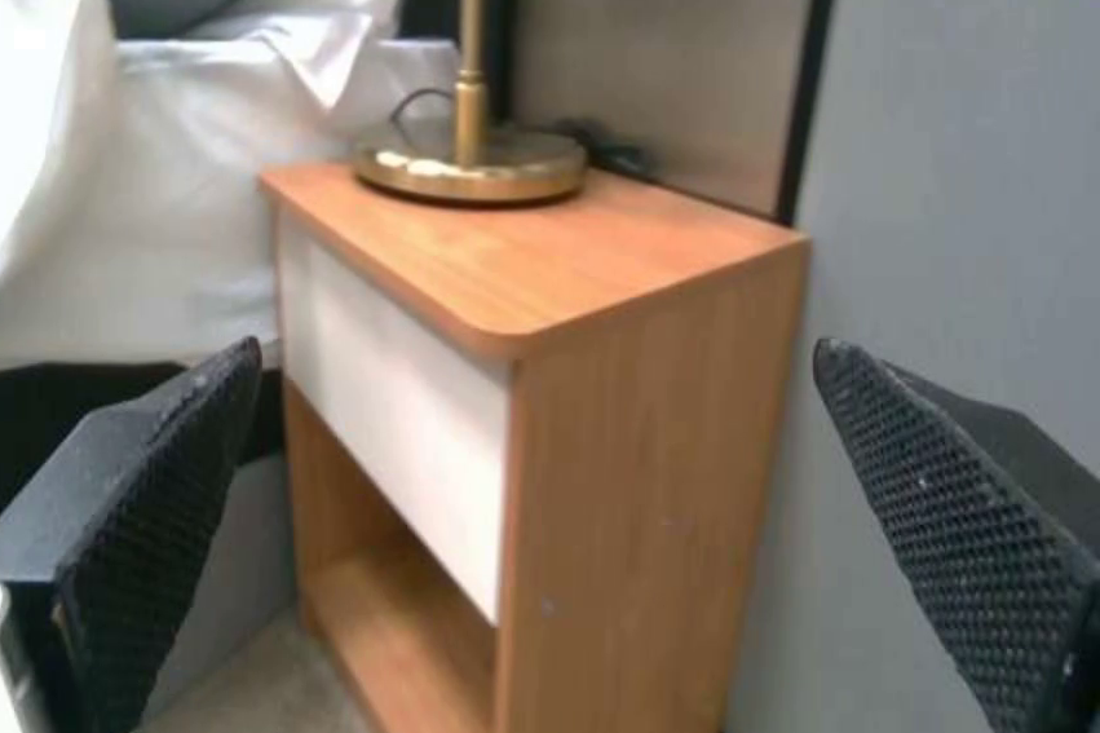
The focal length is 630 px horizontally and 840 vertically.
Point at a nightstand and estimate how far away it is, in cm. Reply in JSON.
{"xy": [584, 401], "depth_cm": 41.8}
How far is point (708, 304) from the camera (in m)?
0.49
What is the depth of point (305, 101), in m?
0.67
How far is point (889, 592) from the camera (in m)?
0.58
